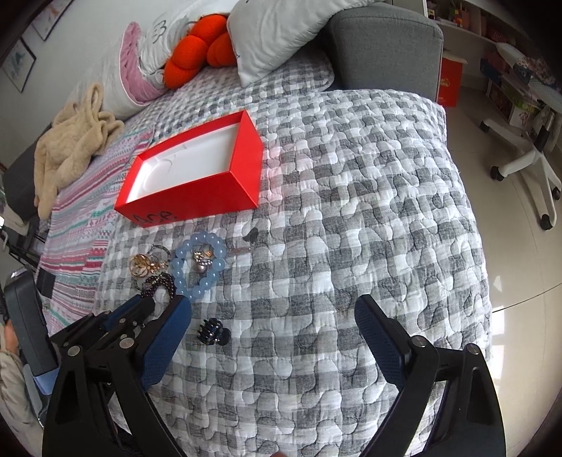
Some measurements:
the black clip @ (213, 332) z-depth - 15.4 centimeters
point (111, 152) depth estimate - 56.0 centimeters
point (201, 345) distance from lens - 17.0 centimeters
point (111, 152) to the black clip @ (213, 332) straight line - 77.0 centimeters
point (356, 281) camera depth - 15.5 centimeters
